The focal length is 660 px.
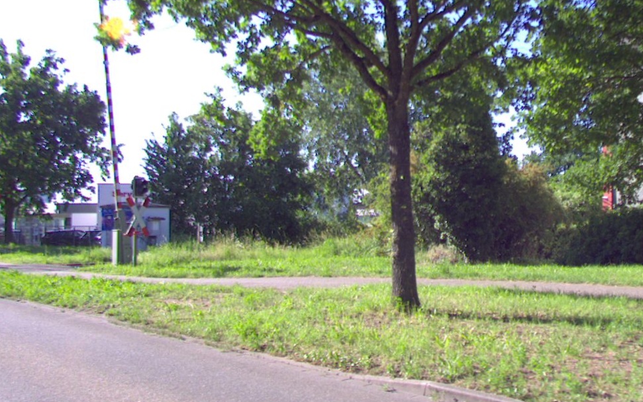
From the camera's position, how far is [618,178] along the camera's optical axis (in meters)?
16.3

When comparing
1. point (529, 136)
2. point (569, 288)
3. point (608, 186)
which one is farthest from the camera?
point (608, 186)

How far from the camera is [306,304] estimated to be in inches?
441

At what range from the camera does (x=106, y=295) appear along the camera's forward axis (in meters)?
13.5

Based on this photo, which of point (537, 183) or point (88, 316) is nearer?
point (88, 316)

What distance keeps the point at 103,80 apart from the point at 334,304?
569 inches

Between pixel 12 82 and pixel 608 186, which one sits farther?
pixel 12 82

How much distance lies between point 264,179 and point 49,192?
1523cm

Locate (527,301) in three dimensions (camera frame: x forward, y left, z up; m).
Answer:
(10.75, -3.47, -1.63)

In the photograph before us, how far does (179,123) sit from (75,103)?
832 cm

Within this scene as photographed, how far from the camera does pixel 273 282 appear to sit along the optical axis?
646 inches

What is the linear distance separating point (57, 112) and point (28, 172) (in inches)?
182

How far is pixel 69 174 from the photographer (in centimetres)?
4886

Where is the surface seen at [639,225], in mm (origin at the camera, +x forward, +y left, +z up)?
(19646, -10004, -747)

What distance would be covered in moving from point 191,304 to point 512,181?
606 inches

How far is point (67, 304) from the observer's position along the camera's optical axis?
12.6 metres

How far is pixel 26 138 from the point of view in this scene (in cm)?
4540

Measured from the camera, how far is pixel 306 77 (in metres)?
13.5

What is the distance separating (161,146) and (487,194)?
28237mm

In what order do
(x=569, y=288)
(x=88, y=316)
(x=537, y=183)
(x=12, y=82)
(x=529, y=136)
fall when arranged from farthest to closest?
1. (x=12, y=82)
2. (x=537, y=183)
3. (x=529, y=136)
4. (x=569, y=288)
5. (x=88, y=316)

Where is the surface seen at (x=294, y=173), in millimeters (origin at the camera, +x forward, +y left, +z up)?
(45296, 1682, 1806)

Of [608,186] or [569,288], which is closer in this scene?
[569,288]

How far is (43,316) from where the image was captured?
438 inches
